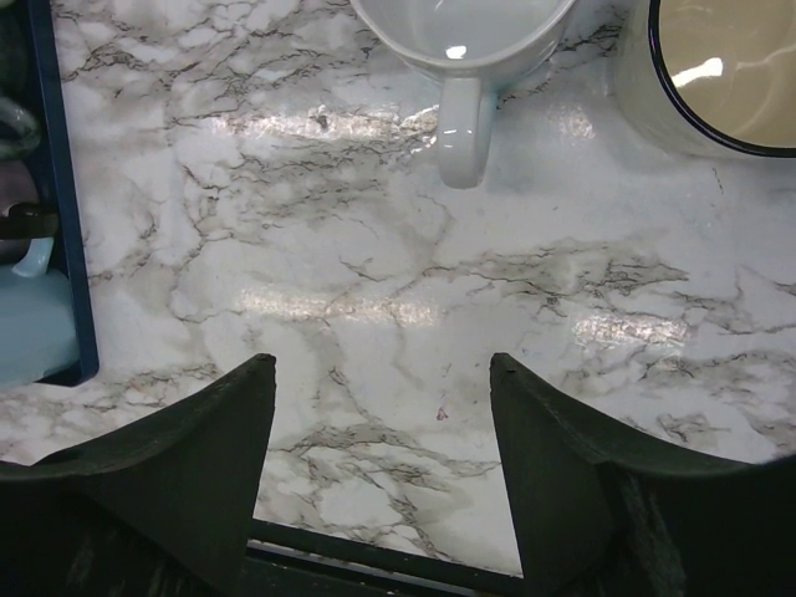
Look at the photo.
Which way should the camera pan to push the dark blue tray seen at <47, 164> out of the frame as quickly as possible: right or left? Answer: right
From the camera, which is not to the right of the other, the cream mug seen at <705, 71> or the white mug seen at <476, 46>? Answer: the white mug
If you flipped this picture across its horizontal axis, on which side of the cream mug seen at <705, 71> would the white mug seen at <476, 46> be: left or right? Answer: left
